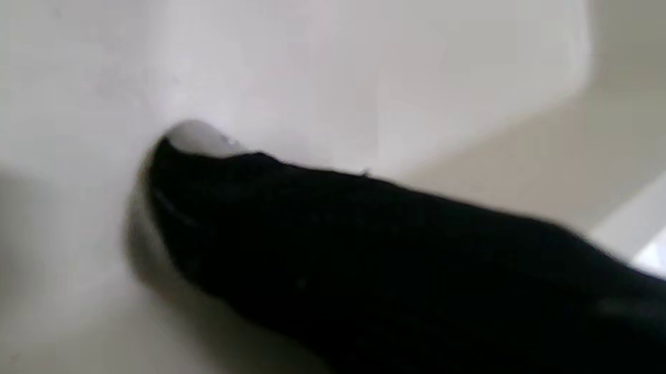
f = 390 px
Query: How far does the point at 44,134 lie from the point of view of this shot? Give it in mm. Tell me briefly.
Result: Seen from the camera, the point at 44,134 lies at a depth of 96 mm.
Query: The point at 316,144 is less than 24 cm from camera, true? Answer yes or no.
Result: yes
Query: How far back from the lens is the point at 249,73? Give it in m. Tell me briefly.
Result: Looking through the camera, the point at 249,73 is about 0.121 m away.
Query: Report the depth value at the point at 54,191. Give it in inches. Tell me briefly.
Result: The camera sees the point at 54,191 at a depth of 3.9 in.
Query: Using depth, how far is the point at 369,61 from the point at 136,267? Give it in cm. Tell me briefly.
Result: Taking depth into account, the point at 369,61 and the point at 136,267 are 10.2 cm apart.
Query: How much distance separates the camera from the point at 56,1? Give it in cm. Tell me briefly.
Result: From the viewpoint of this photo, the point at 56,1 is 9.4 cm away.
